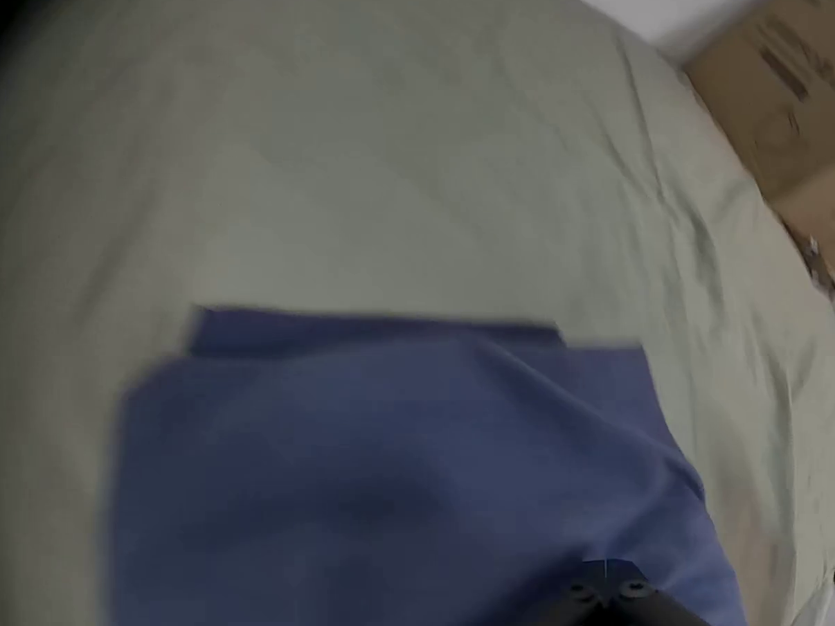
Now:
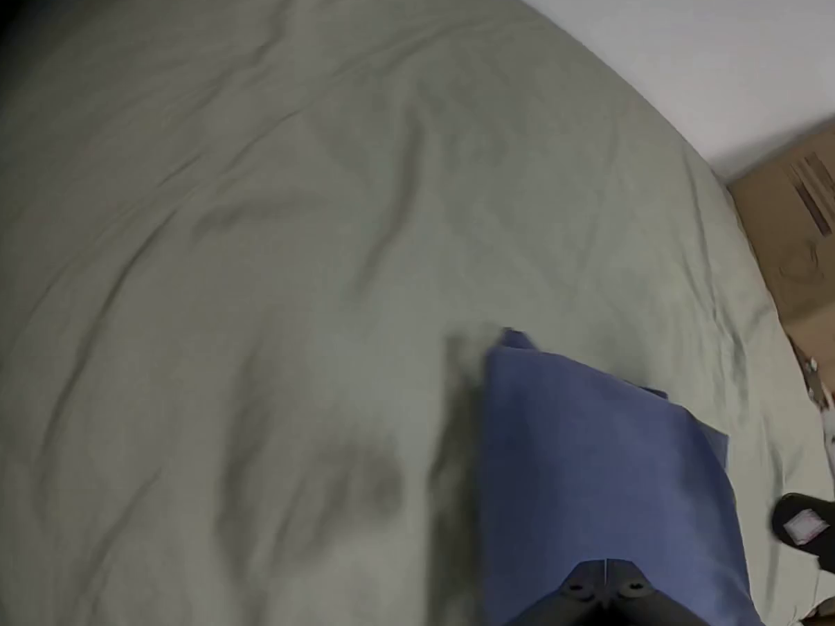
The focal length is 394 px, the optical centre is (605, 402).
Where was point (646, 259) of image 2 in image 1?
[532, 137]
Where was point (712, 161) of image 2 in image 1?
[659, 42]
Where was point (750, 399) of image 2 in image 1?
[727, 299]
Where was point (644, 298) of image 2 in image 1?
[525, 187]
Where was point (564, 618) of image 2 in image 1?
on the gripper
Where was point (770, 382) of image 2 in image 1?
[758, 273]
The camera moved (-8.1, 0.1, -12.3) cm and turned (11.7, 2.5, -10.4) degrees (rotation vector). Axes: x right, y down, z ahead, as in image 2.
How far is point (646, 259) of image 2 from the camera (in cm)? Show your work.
Match in image 1: (532, 137)
Lens distortion: too large to triangulate
Depth ≈ 41.5 cm
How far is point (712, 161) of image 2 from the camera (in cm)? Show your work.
Match in image 1: (659, 42)
Lens distortion: too large to triangulate
Depth ≈ 106.3 cm
